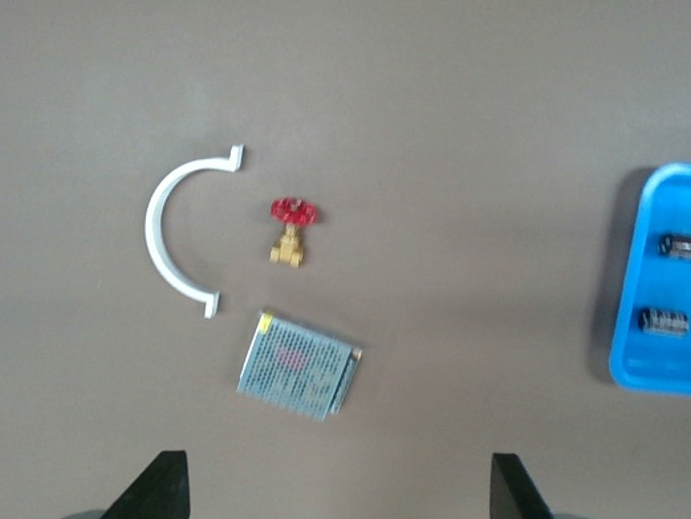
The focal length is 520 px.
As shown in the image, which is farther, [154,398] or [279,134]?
[154,398]

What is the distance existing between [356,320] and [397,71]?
0.953ft

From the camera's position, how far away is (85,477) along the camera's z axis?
0.68 m

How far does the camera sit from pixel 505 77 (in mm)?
572

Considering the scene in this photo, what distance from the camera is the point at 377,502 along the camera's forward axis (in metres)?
0.66

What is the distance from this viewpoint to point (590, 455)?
2.086 feet

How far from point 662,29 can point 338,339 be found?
50.2cm

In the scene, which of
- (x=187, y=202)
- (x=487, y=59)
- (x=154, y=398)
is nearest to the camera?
(x=487, y=59)

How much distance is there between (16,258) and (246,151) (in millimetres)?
311

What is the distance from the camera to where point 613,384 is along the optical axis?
0.62 metres

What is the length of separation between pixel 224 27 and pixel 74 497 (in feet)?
2.06

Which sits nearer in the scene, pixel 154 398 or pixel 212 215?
pixel 212 215

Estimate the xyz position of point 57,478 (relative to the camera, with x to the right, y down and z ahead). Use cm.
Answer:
(-38.3, 29.2, 68.4)

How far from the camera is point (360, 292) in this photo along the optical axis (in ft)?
2.03

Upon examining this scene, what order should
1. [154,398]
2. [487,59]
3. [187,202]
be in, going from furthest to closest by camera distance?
[154,398], [187,202], [487,59]

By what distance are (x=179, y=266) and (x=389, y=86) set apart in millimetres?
322

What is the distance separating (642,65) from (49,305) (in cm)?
75.0

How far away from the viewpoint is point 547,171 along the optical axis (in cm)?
58.5

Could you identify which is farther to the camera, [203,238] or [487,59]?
[203,238]

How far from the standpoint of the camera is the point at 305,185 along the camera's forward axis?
604 millimetres

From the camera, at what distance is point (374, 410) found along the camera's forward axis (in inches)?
25.31

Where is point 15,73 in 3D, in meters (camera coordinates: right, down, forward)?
(-0.370, -0.208, 0.604)

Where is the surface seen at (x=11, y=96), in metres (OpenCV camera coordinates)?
(-0.378, -0.184, 0.609)
